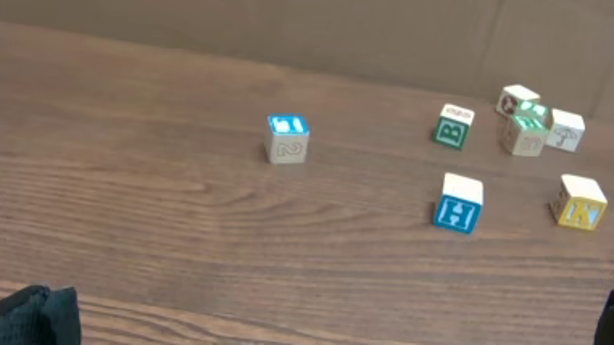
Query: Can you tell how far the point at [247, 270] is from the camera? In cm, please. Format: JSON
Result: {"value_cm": 34.0}
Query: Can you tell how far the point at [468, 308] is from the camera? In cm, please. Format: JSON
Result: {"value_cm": 33.7}
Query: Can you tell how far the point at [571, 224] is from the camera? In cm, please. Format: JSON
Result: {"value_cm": 42.2}
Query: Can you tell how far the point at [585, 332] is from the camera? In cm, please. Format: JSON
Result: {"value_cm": 33.2}
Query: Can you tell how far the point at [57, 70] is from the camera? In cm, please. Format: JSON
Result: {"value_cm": 53.6}
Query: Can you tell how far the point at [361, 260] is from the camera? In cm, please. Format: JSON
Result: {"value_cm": 36.1}
